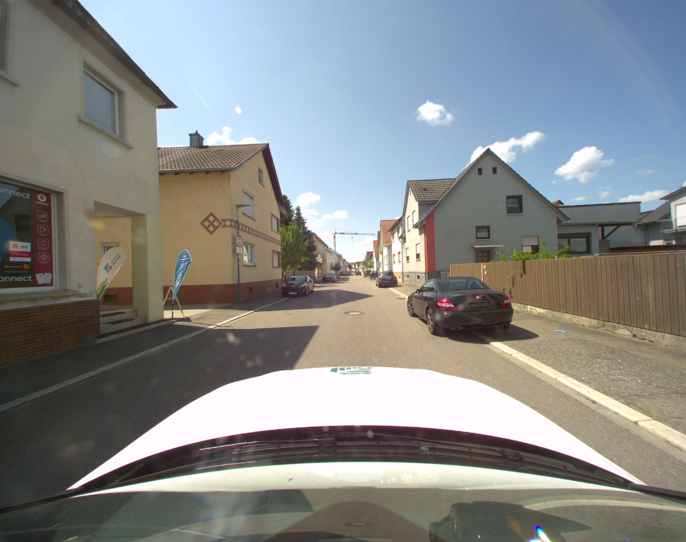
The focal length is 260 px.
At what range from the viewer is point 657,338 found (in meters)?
4.53

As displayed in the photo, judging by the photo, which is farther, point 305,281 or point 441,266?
point 441,266

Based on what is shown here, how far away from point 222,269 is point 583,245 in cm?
2606

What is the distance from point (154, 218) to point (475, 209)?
732 inches

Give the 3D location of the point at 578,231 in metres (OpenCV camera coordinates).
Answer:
(17.23, -2.76, 19.14)

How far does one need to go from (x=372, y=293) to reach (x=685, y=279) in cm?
1378

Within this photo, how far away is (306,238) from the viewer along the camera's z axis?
34824 millimetres

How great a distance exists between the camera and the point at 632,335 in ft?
16.4

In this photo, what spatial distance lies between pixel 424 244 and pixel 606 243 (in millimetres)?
16814

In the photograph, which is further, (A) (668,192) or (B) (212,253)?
(A) (668,192)

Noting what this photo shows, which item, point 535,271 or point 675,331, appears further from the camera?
point 535,271

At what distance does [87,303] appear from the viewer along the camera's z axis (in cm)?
572

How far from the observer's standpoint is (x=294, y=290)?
1642 cm

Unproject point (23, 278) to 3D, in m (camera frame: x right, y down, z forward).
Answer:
(-6.15, 0.17, 4.86)

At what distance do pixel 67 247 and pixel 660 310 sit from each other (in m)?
11.5

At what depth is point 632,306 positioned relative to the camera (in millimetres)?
4965

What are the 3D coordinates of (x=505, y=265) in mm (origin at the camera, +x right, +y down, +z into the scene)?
(5586, -158, 9089)

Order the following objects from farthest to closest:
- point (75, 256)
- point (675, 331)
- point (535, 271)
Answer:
point (535, 271) > point (75, 256) > point (675, 331)

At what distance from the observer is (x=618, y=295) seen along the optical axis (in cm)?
521

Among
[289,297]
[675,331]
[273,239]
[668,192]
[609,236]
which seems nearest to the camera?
[675,331]

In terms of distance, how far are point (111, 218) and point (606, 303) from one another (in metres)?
13.1

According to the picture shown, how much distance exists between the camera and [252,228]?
15.4 m

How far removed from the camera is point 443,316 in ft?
18.2
